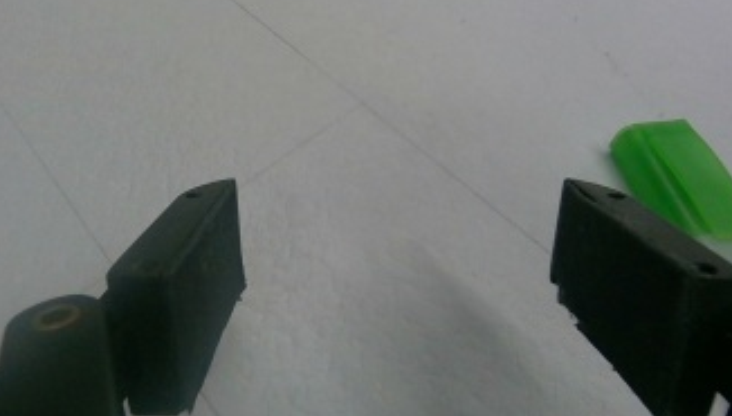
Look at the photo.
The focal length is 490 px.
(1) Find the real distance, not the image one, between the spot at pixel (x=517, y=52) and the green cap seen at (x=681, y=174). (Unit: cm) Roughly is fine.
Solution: ~7 centimetres
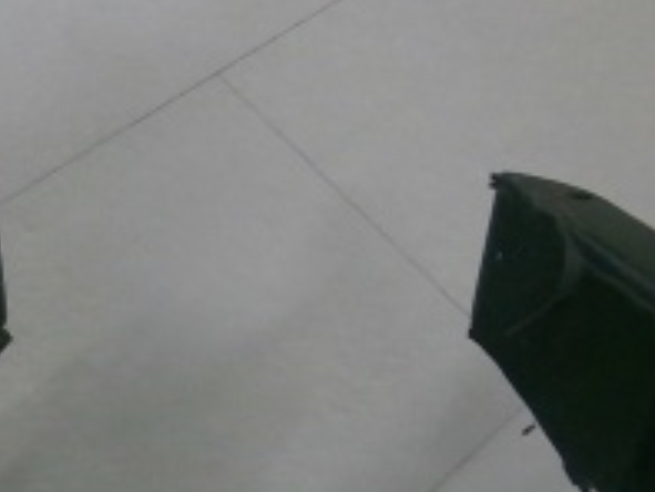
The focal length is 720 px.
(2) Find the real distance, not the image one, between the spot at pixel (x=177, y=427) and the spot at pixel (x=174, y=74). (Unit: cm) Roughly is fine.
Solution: ~8 centimetres
